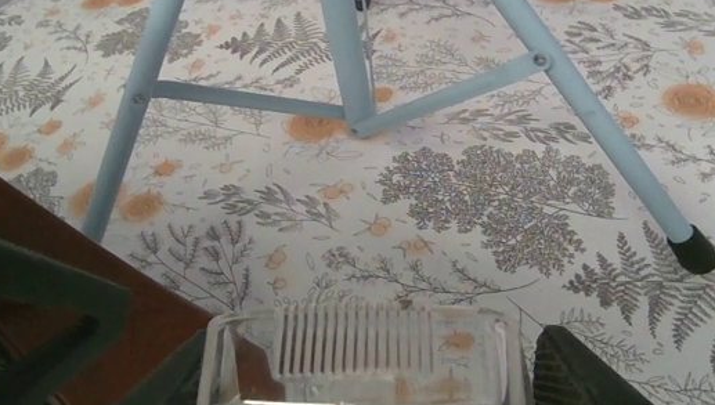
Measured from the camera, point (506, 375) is 76mm away.
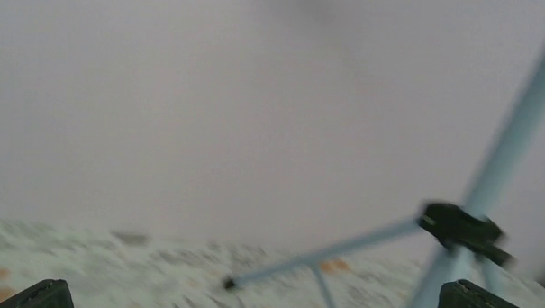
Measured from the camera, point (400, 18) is 527mm away.
